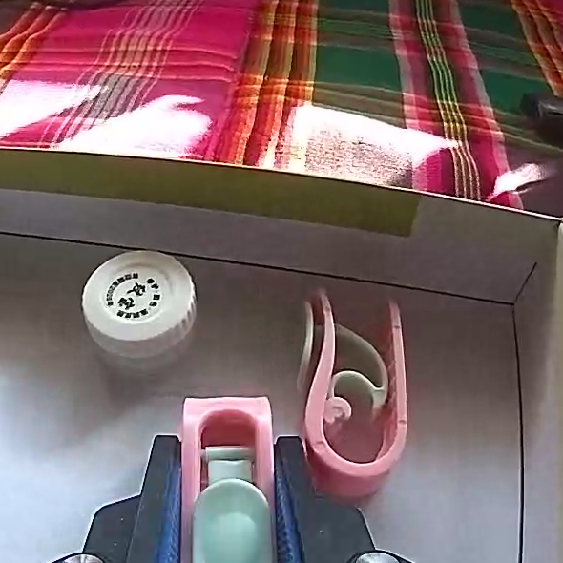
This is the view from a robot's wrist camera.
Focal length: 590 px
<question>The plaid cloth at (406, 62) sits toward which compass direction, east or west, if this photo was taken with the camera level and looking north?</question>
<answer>east</answer>
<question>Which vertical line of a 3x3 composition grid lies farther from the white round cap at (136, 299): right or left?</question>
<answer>right</answer>
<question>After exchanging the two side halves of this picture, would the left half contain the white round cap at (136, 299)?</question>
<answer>no</answer>
